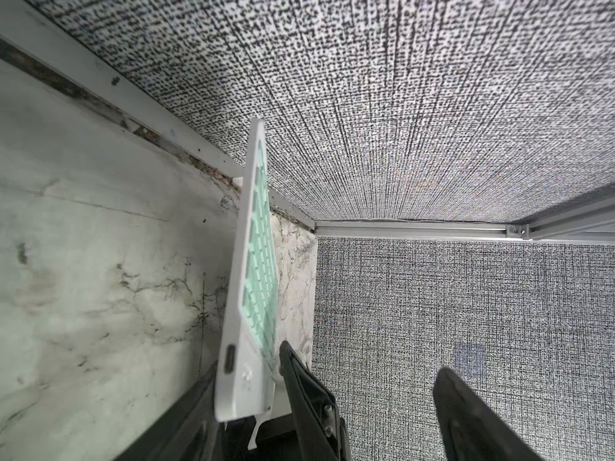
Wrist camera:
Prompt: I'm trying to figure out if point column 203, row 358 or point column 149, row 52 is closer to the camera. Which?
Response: Point column 149, row 52.

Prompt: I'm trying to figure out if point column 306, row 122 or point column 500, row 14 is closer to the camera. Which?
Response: Point column 500, row 14.

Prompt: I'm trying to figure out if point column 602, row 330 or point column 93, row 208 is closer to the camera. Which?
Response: Point column 93, row 208.

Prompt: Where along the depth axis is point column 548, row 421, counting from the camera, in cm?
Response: 49.2cm.

